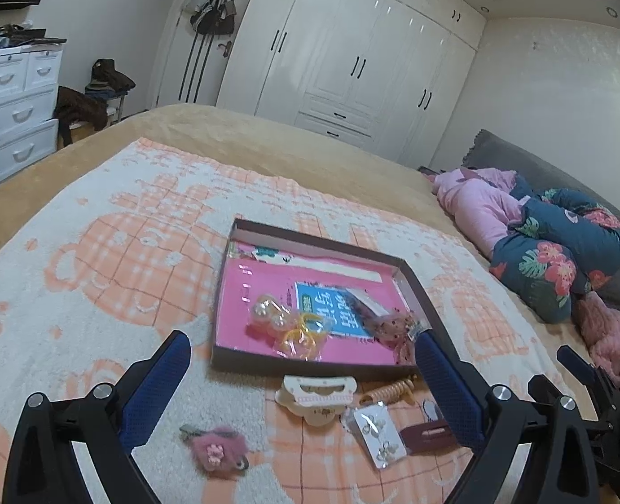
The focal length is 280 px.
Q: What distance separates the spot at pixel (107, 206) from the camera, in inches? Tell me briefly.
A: Somewhere near 13.6 in.
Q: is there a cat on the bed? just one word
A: no
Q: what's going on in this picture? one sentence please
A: a robot's gripper is over a bed with an orange and white blanket, where a shallow box and some hair accessories are laid out in a bedroom with white wardrobes.
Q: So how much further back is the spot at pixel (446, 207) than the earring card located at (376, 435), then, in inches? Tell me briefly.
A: 36.1 in behind.
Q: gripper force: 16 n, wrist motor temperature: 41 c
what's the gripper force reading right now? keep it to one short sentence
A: the gripper force is 16 n.
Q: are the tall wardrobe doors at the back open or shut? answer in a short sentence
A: the wardrobe doors are shut.
